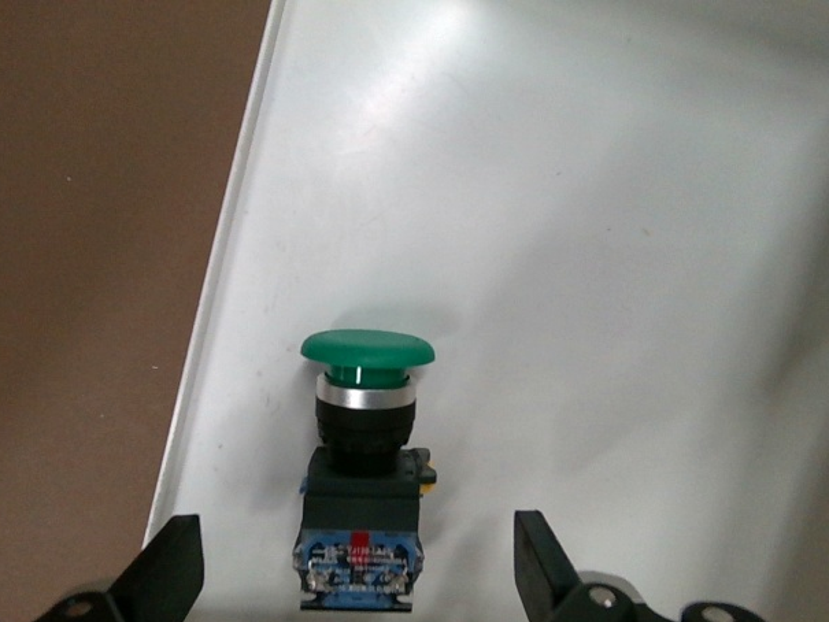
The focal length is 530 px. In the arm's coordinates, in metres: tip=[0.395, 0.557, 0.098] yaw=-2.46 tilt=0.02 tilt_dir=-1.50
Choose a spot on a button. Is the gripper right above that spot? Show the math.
Button: pixel (365, 454)
Where the gripper would land: (358, 523)
Offset right in the picture ~ 0.003 m
Offset up in the picture ~ 0.026 m
Picture right, in the arm's axes = (cos(yaw), sin(yaw)) = (cos(-2.46), sin(-2.46)) = (-0.777, -0.630)
Picture up, in the arm's axes = (-sin(yaw), cos(yaw)) = (0.630, -0.777)
Move = offset right * picture right + offset up * picture up = 0.003 * (-0.777, -0.630) + 0.026 * (0.630, -0.777) = (0.014, -0.022) m
New position = tip + move = (0.395, 0.557) + (0.014, -0.022) = (0.409, 0.535) m
Distance to move = sqrt(0.014**2 + (-0.022)**2) = 0.026 m
Lined up (within 0.02 m)? 0.026 >= 0.02, so no
